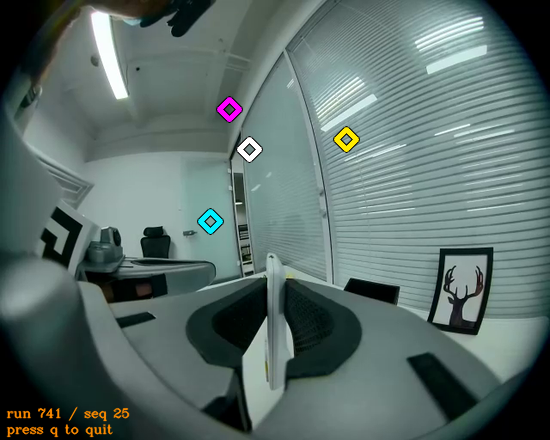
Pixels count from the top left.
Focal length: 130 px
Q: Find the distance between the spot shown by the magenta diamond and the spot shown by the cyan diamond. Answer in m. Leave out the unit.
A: 2.31
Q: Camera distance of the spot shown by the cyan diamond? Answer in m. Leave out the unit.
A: 2.16
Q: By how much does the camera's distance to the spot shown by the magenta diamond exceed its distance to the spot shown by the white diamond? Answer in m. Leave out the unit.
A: 0.83
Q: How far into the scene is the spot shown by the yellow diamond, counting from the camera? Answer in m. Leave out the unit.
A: 0.42
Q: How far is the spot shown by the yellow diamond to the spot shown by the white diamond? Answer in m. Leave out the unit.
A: 1.14
